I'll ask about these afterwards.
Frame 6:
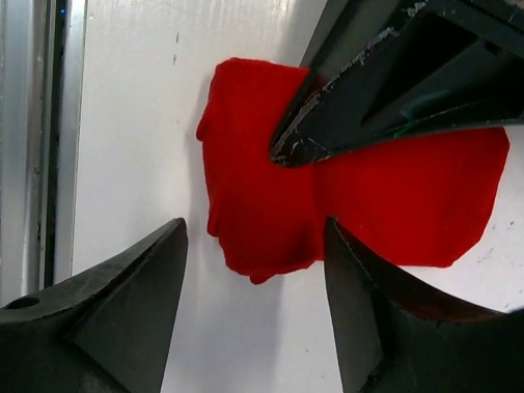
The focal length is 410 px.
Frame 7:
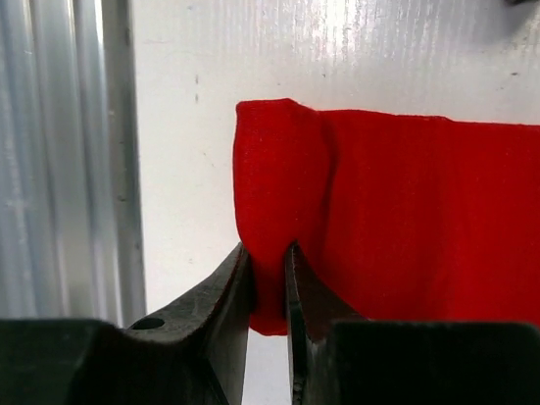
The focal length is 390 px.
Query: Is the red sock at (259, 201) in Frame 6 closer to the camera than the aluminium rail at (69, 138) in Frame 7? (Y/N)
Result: Y.
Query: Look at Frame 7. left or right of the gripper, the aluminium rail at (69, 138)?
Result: left
